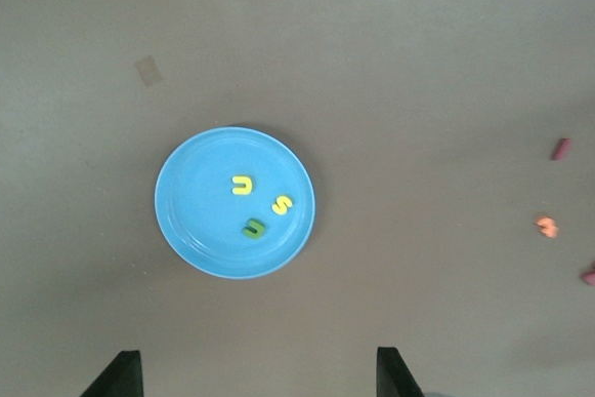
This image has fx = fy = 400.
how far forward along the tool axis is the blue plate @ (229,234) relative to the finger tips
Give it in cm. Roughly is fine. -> around 36 centimeters
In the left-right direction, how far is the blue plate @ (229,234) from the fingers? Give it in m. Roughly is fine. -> left by 0.07 meters
